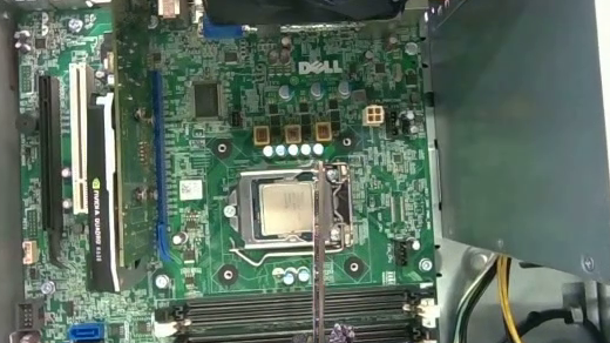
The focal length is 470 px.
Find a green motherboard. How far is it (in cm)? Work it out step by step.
Location: (176, 142)
Opposite edges: (22, 199), (429, 188)
Size in pixels = √((429 − 22)² + (199 − 188)²) = 407 px
Actual size ≈ 24.3 cm
Distance from the camera = focal length × actual size ÷ size in pixels = 470 × 24.3 ÷ 407 = 28.1 cm
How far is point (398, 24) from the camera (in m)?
0.285
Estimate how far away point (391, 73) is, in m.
0.286
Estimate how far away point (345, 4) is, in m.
0.228
